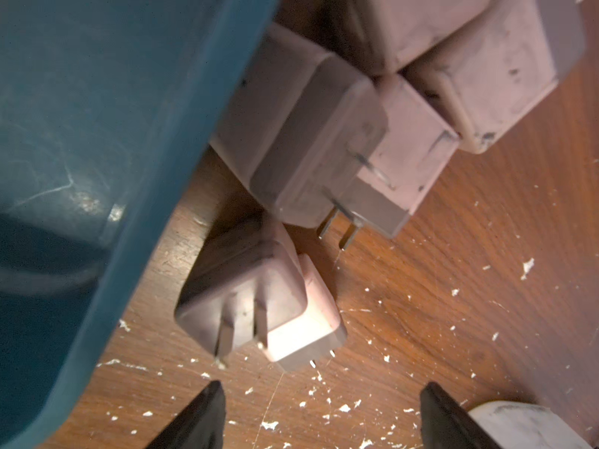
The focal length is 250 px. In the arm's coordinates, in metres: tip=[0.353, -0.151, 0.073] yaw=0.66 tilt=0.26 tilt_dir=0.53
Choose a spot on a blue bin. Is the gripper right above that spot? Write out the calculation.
Blue bin: at (98, 86)
Where the gripper would land: (305, 325)
Error right in the picture ≈ -0.061 m
Error up in the picture ≈ 0.090 m
Picture right, in the arm's axes = (cos(yaw), sin(yaw)) = (cos(0.66), sin(0.66)) = (0.790, 0.613)
Picture up, in the arm's axes = (-sin(yaw), cos(yaw)) = (-0.613, 0.790)
Move = error right × picture right + error up × picture up = -0.061 × (0.790, 0.613) + 0.090 × (-0.613, 0.790) = (-0.103, 0.034) m
Goal = tip + move = (0.353, -0.151) + (-0.103, 0.034) = (0.250, -0.117) m
Distance to move = √((-0.103)² + 0.034²) = 0.108 m
Lined up (within 0.02 m)? 0.108 ≥ 0.02, so no
